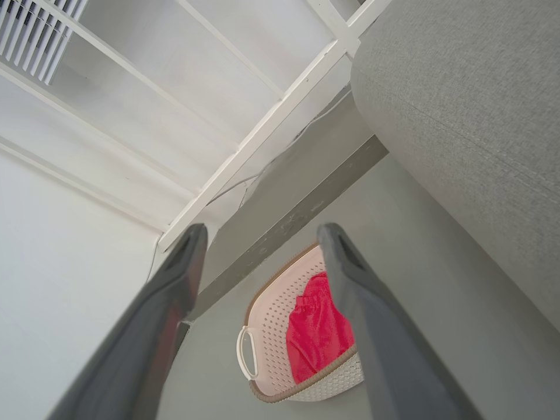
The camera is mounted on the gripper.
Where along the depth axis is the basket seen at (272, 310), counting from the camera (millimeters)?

629 mm

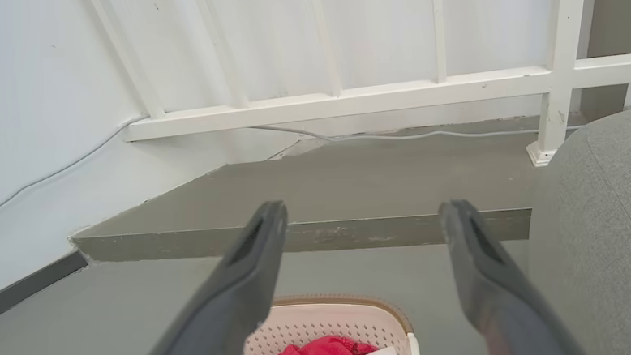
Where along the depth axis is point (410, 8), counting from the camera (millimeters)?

853 mm

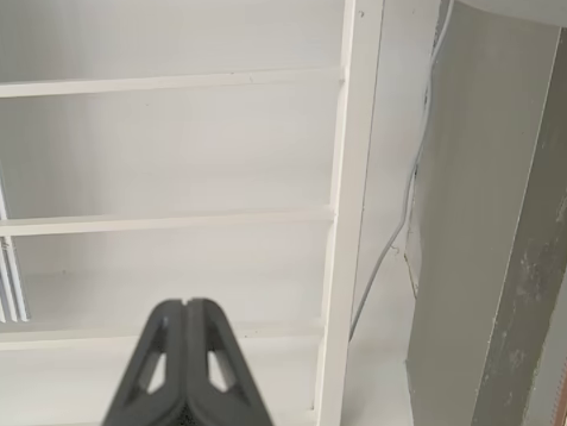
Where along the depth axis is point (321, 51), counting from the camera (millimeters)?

1028 mm

